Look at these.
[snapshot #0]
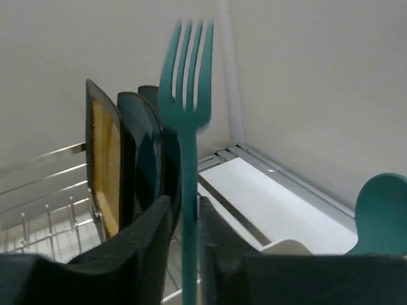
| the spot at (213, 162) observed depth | 27 inches |
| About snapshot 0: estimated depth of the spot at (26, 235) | 18 inches |
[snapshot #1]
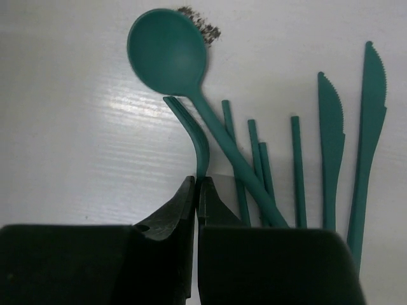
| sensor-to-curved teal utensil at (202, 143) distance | 6 inches |
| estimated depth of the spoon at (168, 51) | 6 inches |
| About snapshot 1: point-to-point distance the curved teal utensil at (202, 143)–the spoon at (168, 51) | 2 inches |
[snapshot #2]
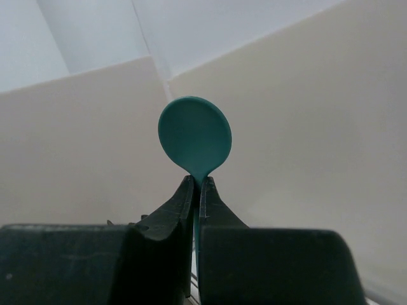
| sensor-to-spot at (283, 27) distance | 15 inches |
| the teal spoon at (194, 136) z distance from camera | 5 inches |
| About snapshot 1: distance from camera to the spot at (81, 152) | 6 inches |
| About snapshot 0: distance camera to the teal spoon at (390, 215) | 6 inches |
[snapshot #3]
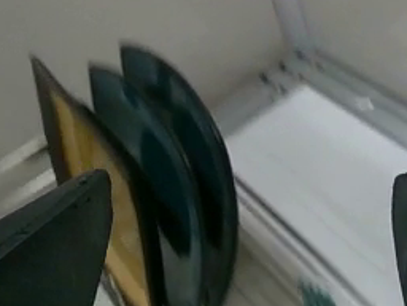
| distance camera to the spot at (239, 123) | 29 inches |
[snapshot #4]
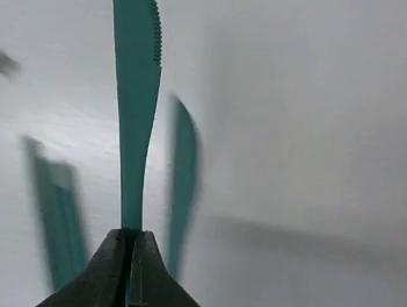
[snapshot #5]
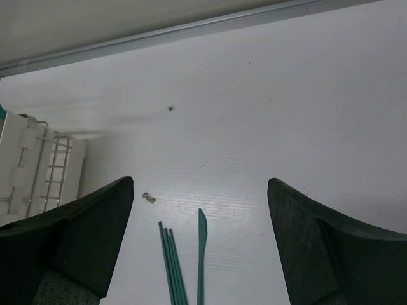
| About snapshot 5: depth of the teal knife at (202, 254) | 15 inches |
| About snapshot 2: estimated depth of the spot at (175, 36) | 24 inches |
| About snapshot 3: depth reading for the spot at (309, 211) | 24 inches |
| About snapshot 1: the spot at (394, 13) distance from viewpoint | 5 inches |
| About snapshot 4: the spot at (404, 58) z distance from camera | 8 inches |
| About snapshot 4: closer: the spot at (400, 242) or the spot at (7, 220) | the spot at (400, 242) |
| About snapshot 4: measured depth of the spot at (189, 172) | 8 inches |
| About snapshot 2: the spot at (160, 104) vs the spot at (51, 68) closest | the spot at (160, 104) |
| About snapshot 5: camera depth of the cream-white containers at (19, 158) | 15 inches |
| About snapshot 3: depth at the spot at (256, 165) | 26 inches |
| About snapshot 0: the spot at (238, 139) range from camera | 29 inches |
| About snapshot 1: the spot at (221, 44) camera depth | 6 inches |
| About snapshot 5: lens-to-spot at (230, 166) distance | 16 inches |
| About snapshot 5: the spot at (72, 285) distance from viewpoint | 3 inches |
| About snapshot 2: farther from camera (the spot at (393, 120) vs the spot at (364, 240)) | the spot at (364, 240) |
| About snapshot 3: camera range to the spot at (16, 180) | 28 inches |
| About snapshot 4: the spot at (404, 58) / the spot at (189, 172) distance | 4 inches |
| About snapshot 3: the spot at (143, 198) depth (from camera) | 16 inches |
